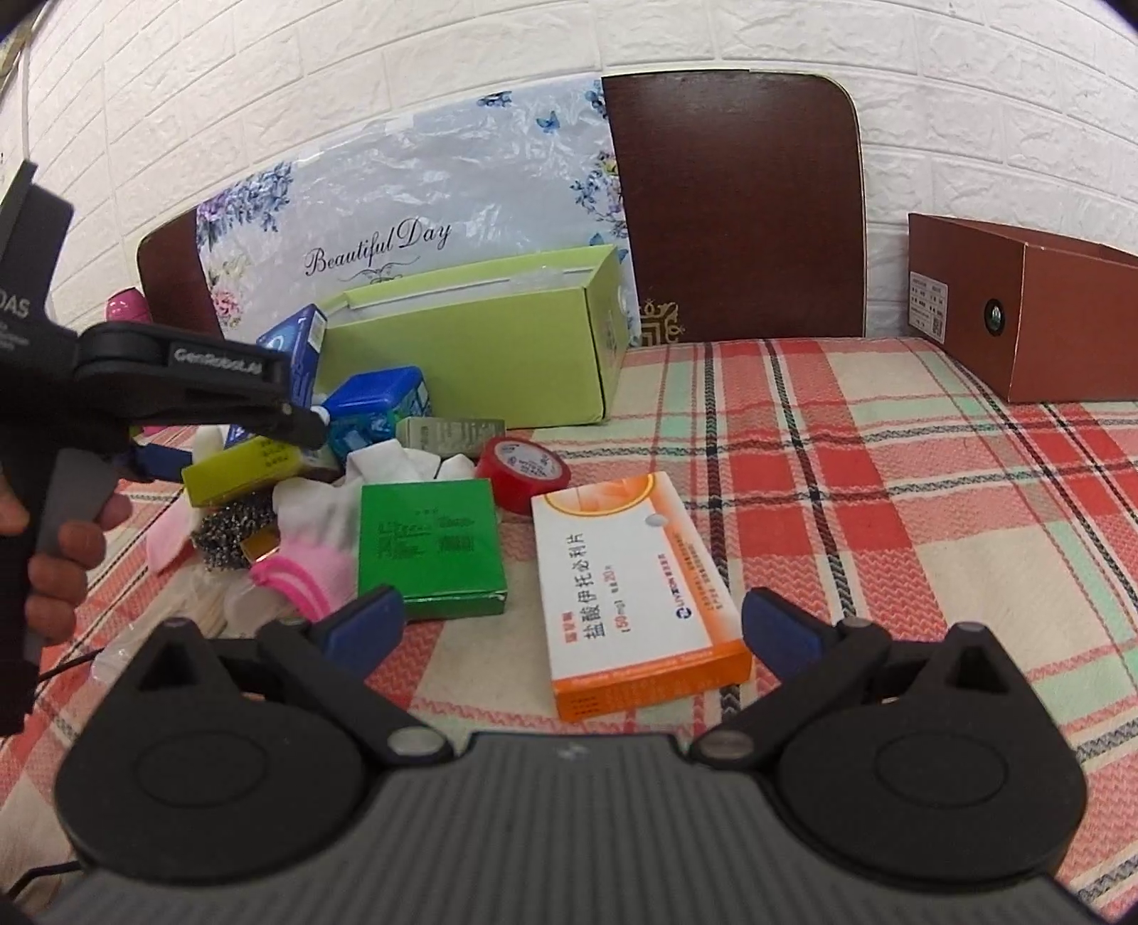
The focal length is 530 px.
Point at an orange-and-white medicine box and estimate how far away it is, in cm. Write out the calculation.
Location: (636, 590)
Edge pixels: (543, 611), (719, 573)
Span in the image = √((719 − 543)² + (611 − 573)²) = 180 px
Real span ≈ 6.5 cm
Depth = focal length × real span / span in the image = 530 × 6.5 / 180 = 19.1 cm
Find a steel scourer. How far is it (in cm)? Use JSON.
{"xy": [227, 531], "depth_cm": 23.6}
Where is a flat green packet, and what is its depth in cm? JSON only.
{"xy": [430, 544], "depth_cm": 21.0}
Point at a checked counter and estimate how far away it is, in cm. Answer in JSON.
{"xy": [888, 498], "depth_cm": 22.8}
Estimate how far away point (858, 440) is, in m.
0.273
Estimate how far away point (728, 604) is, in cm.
17.2
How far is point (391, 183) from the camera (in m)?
0.422
